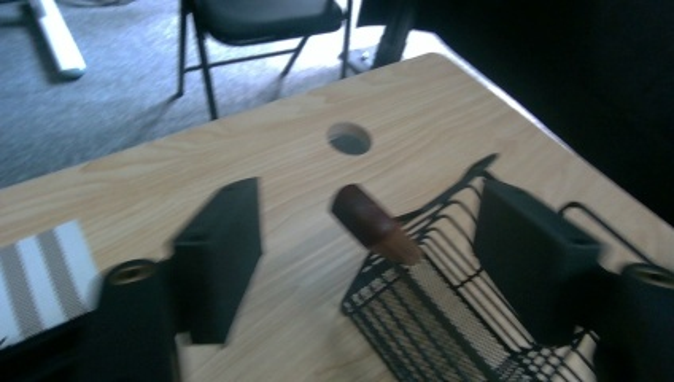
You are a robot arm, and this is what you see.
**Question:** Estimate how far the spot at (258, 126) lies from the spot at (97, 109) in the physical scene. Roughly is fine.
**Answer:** Looks like 102cm.

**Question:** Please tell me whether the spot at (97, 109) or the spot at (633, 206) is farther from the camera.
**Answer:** The spot at (97, 109) sits farther back.

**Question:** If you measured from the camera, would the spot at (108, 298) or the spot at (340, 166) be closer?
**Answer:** The spot at (108, 298) is the nearer one.

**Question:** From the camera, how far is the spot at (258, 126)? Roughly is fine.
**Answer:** Somewhere near 36cm.

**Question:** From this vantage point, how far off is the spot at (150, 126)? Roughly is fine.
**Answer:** 109cm.

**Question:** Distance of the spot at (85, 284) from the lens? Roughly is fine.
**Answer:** I'd say 24cm.

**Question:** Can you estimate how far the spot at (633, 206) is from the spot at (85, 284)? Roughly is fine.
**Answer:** Approximately 55cm.

